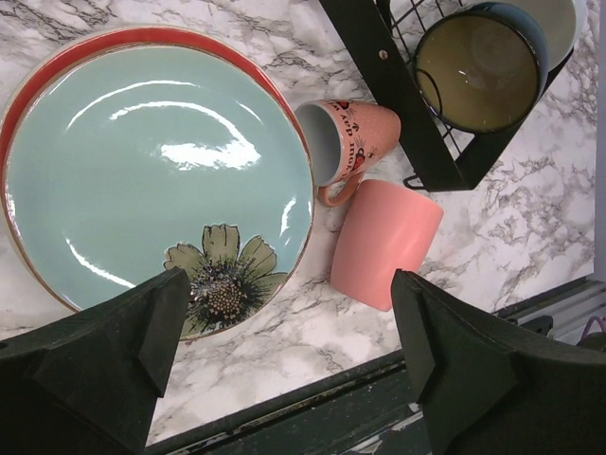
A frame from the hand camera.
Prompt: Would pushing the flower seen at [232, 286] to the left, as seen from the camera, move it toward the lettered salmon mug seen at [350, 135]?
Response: No

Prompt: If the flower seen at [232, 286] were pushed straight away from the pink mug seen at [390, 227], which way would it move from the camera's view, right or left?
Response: Left

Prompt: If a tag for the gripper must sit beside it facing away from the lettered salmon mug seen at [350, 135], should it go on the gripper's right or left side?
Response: Left

